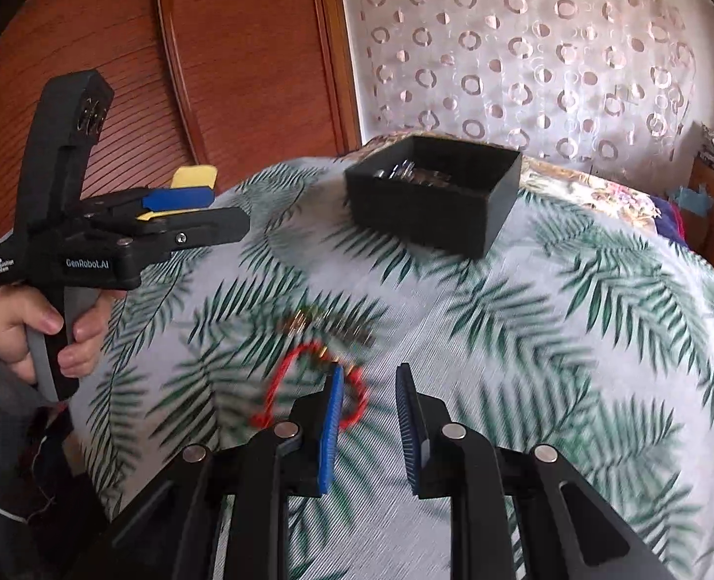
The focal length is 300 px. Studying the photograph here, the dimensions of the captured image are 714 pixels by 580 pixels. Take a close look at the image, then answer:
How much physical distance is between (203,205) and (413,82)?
2132 millimetres

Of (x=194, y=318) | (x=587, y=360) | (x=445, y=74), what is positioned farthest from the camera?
(x=445, y=74)

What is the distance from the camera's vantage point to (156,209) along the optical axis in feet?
0.620

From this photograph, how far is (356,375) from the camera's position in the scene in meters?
0.163

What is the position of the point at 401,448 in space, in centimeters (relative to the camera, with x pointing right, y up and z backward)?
(2.1, -7.6, -13.1)

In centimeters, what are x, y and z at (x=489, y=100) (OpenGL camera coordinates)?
(84.6, 124.9, -154.9)

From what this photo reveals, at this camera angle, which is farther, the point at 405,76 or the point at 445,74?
the point at 405,76

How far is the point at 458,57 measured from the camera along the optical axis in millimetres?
1448

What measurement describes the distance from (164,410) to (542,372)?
0.240m

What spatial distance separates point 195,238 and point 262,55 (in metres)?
1.100

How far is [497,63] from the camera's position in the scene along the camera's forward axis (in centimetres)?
134.2

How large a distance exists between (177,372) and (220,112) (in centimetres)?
93.4

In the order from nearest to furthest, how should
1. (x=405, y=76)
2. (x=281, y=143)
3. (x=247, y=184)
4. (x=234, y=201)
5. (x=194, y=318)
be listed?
(x=194, y=318)
(x=234, y=201)
(x=247, y=184)
(x=281, y=143)
(x=405, y=76)

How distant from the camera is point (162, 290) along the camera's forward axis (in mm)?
264

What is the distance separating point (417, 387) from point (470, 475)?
0.099 m

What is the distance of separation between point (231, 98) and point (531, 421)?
1.105 metres

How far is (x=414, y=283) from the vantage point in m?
0.215

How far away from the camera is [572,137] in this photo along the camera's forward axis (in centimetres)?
137.1

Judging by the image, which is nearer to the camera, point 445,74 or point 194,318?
point 194,318

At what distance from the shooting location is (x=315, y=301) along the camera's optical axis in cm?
21.7

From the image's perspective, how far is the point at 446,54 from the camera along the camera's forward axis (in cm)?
147.9

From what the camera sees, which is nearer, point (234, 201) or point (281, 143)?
point (234, 201)

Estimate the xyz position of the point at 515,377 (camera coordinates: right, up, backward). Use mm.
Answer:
(88, -48, -146)
